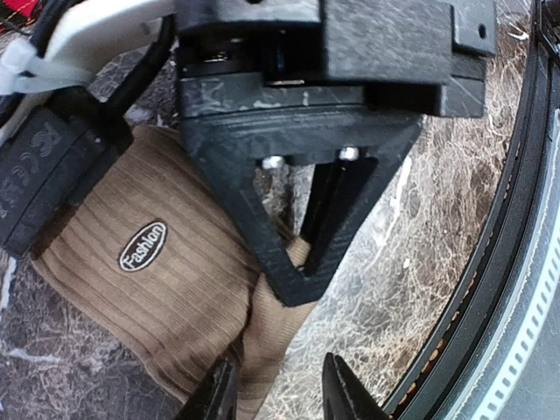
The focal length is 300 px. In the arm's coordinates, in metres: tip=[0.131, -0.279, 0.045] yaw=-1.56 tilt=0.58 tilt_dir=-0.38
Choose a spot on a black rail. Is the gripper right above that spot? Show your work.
Black rail: pixel (516, 262)
Where the gripper would land: (266, 349)
Gap right in the picture ~ 0.189 m
Gap up in the picture ~ 0.021 m
Picture right, in the arm's axes = (cos(yaw), sin(yaw)) = (cos(-1.56), sin(-1.56)) = (0.011, -1.000)
Picture up, in the arm's axes = (-sin(yaw), cos(yaw)) = (1.000, 0.011)
Move = gap right * picture right + gap up * picture up = 0.189 * (0.011, -1.000) + 0.021 * (1.000, 0.011) = (0.023, -0.189) m
Target = tip + move = (0.131, -0.279) + (0.023, -0.189) = (0.154, -0.468) m
Distance to move = sqrt(0.023**2 + (-0.189)**2) = 0.190 m
Lined up (within 0.02 m)? 0.190 >= 0.02, so no
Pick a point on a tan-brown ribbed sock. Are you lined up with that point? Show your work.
Tan-brown ribbed sock: pixel (166, 262)
Where the gripper would land: (266, 349)
Gap right in the picture ~ -0.040 m
Gap up in the picture ~ 0.036 m
Picture right, in the arm's axes = (cos(yaw), sin(yaw)) = (cos(-1.56), sin(-1.56)) = (0.011, -1.000)
Picture up, in the arm's axes = (-sin(yaw), cos(yaw)) = (1.000, 0.011)
Move = gap right * picture right + gap up * picture up = -0.040 * (0.011, -1.000) + 0.036 * (1.000, 0.011) = (0.036, 0.040) m
Target = tip + move = (0.131, -0.279) + (0.036, 0.040) = (0.167, -0.239) m
Distance to move = sqrt(0.036**2 + 0.040**2) = 0.054 m
Lined up (within 0.02 m)? 0.054 >= 0.02, so no
